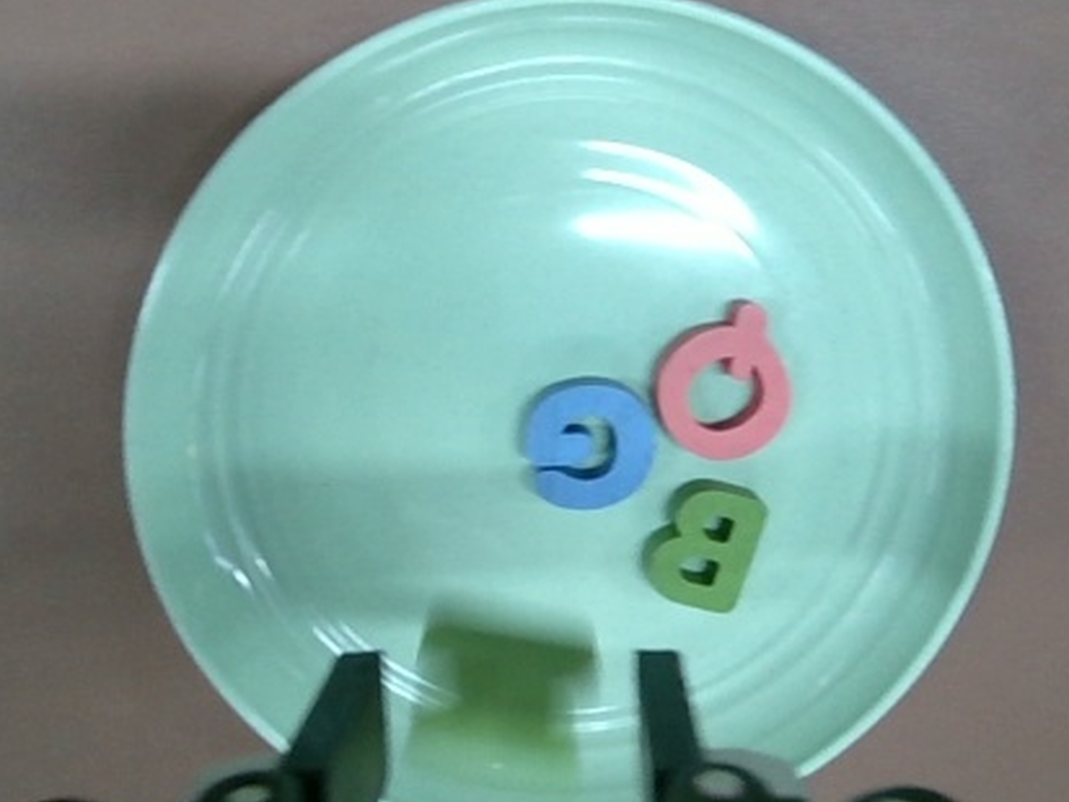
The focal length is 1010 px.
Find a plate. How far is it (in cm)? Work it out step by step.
Pixel: (570, 345)
Endpoints: (150, 572), (981, 252)
Apparent size = √((981 - 150)² + (572 - 252)²) = 890 px
True size ≈ 19.5 cm
Distance from the camera = focal length · true size / apparent size = 1010 · 19.5 / 890 = 22.1 cm
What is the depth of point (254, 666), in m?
0.229
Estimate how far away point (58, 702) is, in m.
0.246
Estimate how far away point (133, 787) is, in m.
0.252
